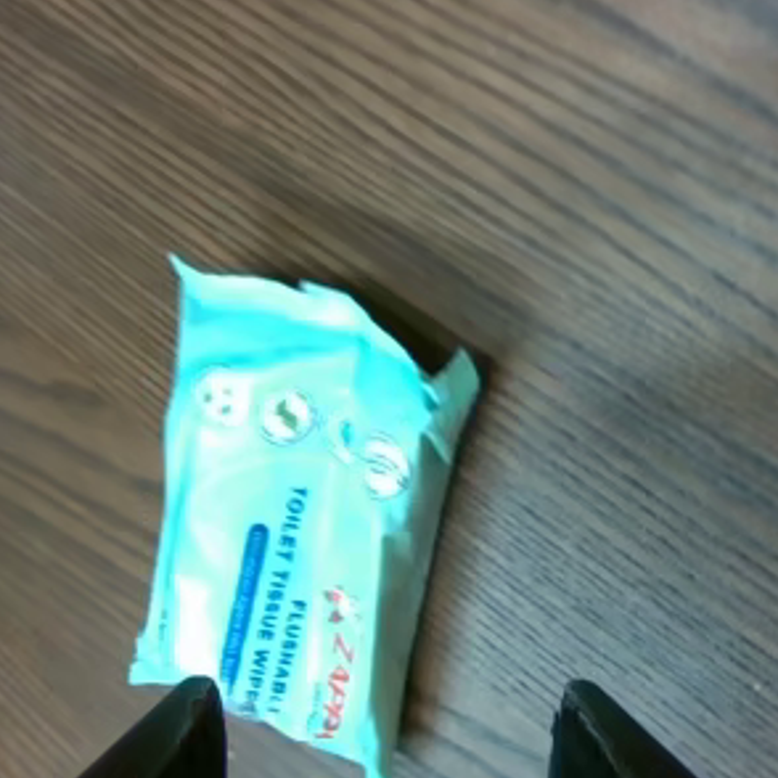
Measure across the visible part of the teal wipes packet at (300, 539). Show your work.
Actual size ≈ 6.3 cm
Edges: (164, 510), (428, 567)
Size in the image = √((428 − 164)² + (567 − 510)²) = 270 px
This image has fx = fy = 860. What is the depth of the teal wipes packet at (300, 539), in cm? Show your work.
Depth = focal length × actual size ÷ size in the image = 860 × 6.3 ÷ 270 = 20.1 cm
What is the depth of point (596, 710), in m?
0.083
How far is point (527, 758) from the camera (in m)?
0.215
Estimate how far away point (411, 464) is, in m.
0.178
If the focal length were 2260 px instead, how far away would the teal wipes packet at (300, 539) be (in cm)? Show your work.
Depth = focal length × actual size ÷ size in the image = 2260 × 6.3 ÷ 270 = 52.7 cm
